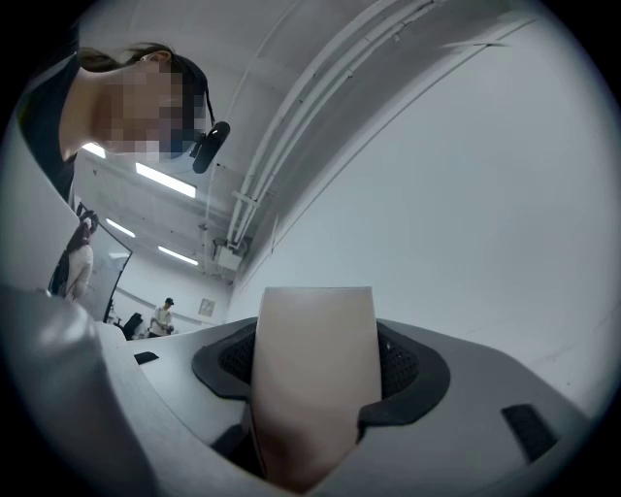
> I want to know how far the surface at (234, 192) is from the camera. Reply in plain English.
From the viewpoint of this photo, the surface at (234, 192) is 166.1 cm away.
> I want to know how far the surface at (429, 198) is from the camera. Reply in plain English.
From the viewpoint of this photo, the surface at (429, 198) is 36.1 cm away.
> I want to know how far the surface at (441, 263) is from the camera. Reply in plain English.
From the viewpoint of this photo, the surface at (441, 263) is 28.4 cm away.
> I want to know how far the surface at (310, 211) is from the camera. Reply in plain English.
From the viewpoint of this photo, the surface at (310, 211) is 110.6 cm away.
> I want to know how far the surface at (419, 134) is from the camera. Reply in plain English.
From the viewpoint of this photo, the surface at (419, 134) is 44.3 cm away.
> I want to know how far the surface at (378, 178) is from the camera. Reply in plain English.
From the viewpoint of this photo, the surface at (378, 178) is 58.1 cm away.
